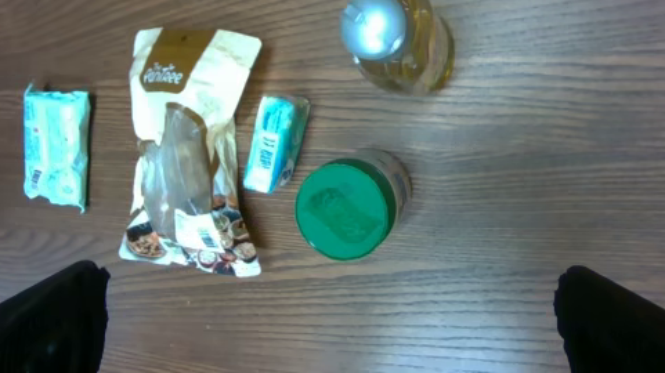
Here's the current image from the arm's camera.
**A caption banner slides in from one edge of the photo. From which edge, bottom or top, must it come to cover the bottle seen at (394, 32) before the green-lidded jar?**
Top

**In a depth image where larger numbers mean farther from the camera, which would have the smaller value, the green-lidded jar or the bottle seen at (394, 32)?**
The bottle

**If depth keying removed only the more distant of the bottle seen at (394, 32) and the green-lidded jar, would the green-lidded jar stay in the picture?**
No

